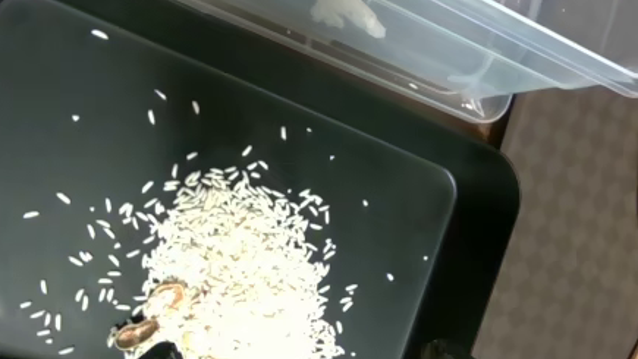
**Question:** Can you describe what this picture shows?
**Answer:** A heap of white rice-like grains lies on a dark surface with rounded corners, with clear plastic at the top right and a patterned brownish floor beyond.

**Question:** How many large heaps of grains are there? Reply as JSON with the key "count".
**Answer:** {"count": 1}

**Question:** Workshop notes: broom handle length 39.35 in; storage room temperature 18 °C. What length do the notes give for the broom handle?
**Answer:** The notes give the broom handle's length as 39.35 in.

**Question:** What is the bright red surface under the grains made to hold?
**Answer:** The surface is black, not red.

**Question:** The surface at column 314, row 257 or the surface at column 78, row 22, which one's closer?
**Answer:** the surface at column 78, row 22

